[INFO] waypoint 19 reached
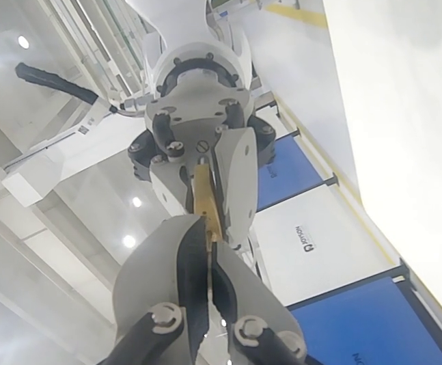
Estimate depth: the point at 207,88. Approximately 238mm.
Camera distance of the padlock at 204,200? Approximately 147mm.
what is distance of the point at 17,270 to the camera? Approximately 3328mm.
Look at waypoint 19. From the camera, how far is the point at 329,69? Approximately 2719mm.
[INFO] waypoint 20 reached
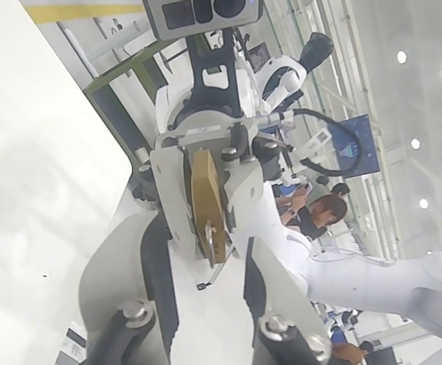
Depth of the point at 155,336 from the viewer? Approximately 84mm.
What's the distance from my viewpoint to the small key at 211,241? Approximately 144mm.
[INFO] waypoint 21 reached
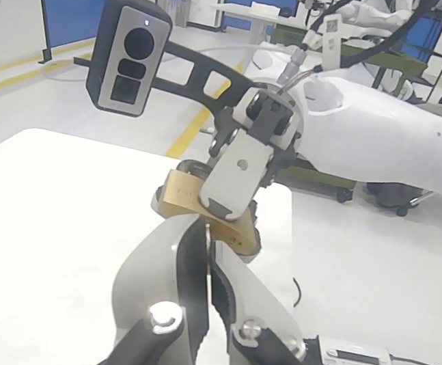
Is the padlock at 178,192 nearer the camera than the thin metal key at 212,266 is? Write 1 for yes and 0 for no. 0
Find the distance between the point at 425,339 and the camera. Approximately 1162mm.
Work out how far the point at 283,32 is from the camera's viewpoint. Approximately 1736mm.
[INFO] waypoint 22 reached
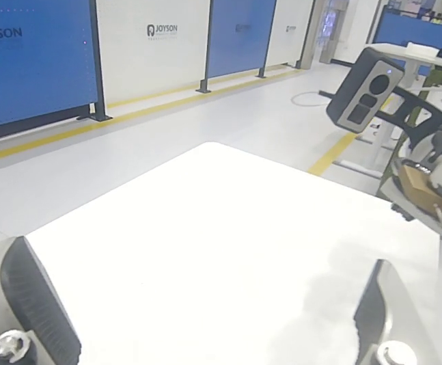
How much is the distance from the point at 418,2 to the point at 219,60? Approximately 3254mm.
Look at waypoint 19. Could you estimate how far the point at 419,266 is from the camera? Approximately 568mm.
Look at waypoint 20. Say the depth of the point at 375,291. Approximately 490mm.
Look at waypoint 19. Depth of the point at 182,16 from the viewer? Approximately 295mm.
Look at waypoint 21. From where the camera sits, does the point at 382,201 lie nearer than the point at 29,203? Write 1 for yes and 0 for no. 0
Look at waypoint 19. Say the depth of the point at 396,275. Approximately 2433mm.
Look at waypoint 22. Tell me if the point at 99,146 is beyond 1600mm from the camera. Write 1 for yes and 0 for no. 1
